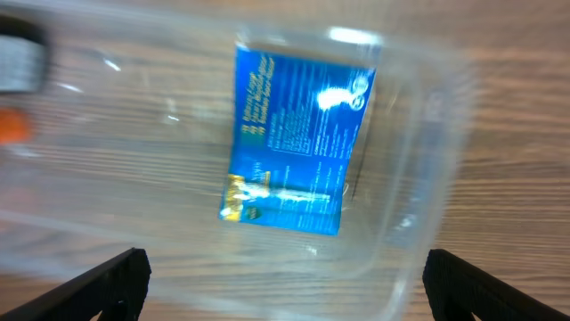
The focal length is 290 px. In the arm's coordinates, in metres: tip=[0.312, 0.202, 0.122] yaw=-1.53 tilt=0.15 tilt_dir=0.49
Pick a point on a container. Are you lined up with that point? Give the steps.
Container: pixel (111, 185)
Going straight down, the gripper lands at: (292, 172)
Gap right in the image ≈ -0.154 m
Gap up in the image ≈ -0.032 m
Image right, in the arm's axes = (cos(yaw), sin(yaw)) = (cos(-1.53), sin(-1.53)) = (0.041, -0.999)
Image up, in the arm's axes = (-sin(yaw), cos(yaw)) = (0.999, 0.041)
Move = gap right × image right + gap up × image up = -0.154 × (0.041, -0.999) + (-0.032) × (0.999, 0.041) = (-0.038, 0.153) m
Target = tip + move = (0.312, 0.202) + (-0.038, 0.153) = (0.274, 0.355) m
Distance to move = √((-0.038)² + 0.153²) = 0.158 m
Lined up (within 0.02 m)? 0.158 ≥ 0.02, so no
